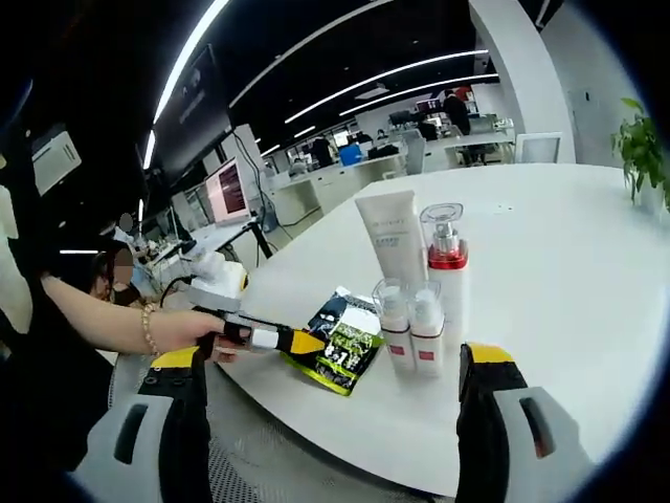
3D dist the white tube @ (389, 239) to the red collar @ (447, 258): 0.06 m
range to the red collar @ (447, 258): 0.18 m
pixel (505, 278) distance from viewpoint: 0.27 m
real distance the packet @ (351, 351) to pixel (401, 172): 2.85 m
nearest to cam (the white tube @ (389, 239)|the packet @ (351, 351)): the white tube
